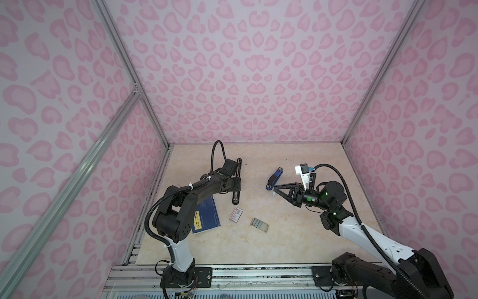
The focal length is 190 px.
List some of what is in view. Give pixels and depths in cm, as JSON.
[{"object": "aluminium front rail frame", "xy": [296, 282], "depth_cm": 73.5}, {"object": "aluminium diagonal frame bar", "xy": [57, 205], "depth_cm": 52.5}]
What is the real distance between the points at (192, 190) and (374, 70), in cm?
101.1
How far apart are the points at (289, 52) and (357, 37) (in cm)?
28.7
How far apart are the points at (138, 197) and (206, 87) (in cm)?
67.4
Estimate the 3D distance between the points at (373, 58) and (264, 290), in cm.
112.0
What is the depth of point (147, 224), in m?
0.45
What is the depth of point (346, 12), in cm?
74.4
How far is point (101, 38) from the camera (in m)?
0.73
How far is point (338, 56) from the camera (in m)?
0.87
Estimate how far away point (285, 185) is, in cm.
67.6
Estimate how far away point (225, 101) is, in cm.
103.5
